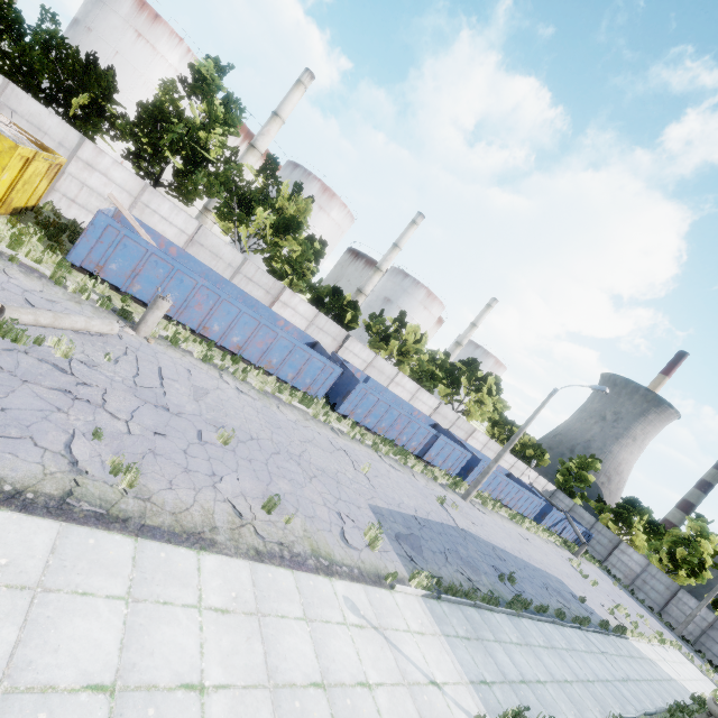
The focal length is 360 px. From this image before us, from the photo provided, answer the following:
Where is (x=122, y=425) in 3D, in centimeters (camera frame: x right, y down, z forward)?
(-487, 138, 741)

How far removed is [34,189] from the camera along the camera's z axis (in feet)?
45.0

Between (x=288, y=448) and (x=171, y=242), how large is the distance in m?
12.0

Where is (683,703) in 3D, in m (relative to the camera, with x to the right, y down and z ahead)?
(13.77, 14.62, 15.22)

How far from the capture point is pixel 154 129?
17828 mm

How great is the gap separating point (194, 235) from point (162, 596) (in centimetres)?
1898

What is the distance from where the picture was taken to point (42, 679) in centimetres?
350

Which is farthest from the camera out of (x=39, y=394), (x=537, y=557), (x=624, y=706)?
(x=537, y=557)

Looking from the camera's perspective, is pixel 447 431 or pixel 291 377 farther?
pixel 447 431

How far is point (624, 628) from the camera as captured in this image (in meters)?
19.9

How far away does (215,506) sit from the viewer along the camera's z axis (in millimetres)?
7195

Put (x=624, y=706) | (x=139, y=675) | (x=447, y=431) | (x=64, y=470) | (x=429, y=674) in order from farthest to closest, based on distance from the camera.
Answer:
(x=447, y=431)
(x=624, y=706)
(x=429, y=674)
(x=64, y=470)
(x=139, y=675)

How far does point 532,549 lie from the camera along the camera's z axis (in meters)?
23.7

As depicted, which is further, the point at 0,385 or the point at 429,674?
the point at 429,674

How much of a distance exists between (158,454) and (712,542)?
53.0 m

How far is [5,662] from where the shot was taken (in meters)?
3.43

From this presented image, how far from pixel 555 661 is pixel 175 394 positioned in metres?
14.4

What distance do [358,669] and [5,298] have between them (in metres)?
10.7

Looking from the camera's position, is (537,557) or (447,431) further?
(447,431)

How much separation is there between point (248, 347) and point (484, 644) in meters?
13.4

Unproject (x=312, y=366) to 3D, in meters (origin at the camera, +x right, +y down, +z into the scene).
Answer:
(-2.32, 0.36, 17.86)

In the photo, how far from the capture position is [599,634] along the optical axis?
1723 cm

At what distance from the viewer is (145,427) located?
7.77m
